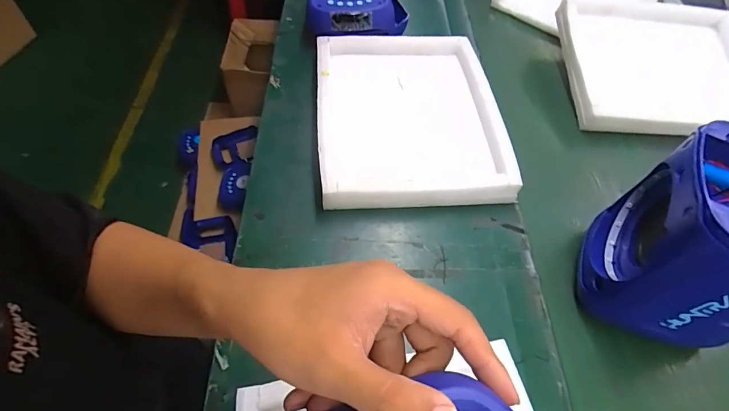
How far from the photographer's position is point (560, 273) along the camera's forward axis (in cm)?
58.6

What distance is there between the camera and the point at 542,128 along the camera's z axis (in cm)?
78.2

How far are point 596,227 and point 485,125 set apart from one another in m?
0.23

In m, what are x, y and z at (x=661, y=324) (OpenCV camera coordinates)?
(0.334, 0.134, 0.441)

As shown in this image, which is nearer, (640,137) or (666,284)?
(666,284)

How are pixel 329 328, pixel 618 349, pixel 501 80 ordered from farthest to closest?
pixel 501 80 > pixel 618 349 > pixel 329 328

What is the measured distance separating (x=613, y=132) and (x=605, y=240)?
27.1 cm

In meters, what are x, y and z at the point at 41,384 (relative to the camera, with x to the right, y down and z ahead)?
(-0.191, 0.106, 0.240)

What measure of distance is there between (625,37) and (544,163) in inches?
12.29

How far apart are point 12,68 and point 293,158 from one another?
168.9cm

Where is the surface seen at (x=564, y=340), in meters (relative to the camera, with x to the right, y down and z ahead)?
(0.279, 0.187, 0.550)

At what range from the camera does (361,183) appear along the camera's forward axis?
1.779 ft

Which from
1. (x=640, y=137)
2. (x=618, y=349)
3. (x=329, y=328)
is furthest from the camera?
(x=640, y=137)

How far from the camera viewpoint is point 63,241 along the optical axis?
1.013 feet

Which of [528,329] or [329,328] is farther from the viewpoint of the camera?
[528,329]

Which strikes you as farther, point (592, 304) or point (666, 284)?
point (592, 304)

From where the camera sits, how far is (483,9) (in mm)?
894

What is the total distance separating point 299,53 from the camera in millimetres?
778

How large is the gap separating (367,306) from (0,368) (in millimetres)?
199

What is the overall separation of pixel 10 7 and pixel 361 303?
6.765 feet

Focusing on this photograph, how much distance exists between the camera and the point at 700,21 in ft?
2.76

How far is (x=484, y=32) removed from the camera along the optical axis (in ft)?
2.90

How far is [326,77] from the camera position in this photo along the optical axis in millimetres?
673
